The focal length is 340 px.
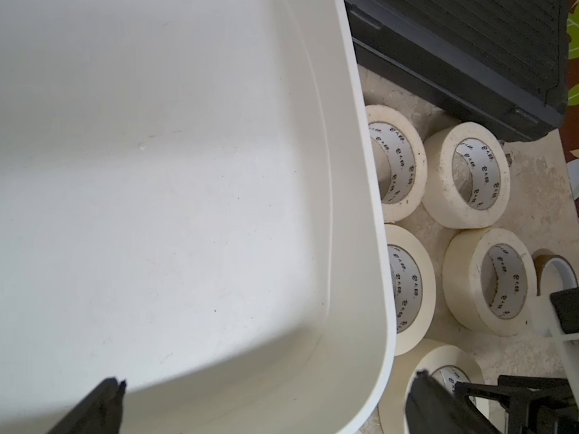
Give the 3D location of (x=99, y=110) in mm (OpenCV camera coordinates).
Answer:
(-158, -83, 271)

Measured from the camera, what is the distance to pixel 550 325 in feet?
0.956

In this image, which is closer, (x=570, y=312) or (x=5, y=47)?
(x=5, y=47)

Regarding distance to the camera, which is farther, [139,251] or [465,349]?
[465,349]

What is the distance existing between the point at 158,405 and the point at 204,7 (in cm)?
33.3

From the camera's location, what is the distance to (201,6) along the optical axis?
0.315 m

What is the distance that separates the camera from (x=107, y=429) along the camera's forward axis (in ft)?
0.286

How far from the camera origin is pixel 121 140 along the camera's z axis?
27.6 centimetres

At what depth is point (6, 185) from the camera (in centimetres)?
23.9

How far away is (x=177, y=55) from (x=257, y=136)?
0.099 metres

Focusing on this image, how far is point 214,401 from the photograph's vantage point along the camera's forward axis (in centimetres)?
28.3

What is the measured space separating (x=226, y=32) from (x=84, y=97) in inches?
5.66

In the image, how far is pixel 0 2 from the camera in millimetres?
246

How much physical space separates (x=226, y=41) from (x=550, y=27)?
403 millimetres

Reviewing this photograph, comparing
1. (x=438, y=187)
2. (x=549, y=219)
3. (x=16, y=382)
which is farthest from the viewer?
(x=549, y=219)

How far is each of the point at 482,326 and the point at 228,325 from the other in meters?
0.289

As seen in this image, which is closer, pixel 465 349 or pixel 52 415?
pixel 52 415

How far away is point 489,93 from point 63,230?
442 millimetres

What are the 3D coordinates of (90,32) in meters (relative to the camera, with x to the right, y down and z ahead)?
(-0.168, -0.146, 0.272)

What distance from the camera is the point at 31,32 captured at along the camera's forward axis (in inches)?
9.99

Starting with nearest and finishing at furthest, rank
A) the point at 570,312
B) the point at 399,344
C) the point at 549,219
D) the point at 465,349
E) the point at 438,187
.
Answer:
the point at 570,312, the point at 399,344, the point at 438,187, the point at 465,349, the point at 549,219

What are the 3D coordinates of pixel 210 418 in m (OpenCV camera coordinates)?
(-0.064, 0.150, 0.274)

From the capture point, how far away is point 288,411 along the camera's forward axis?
0.269 meters
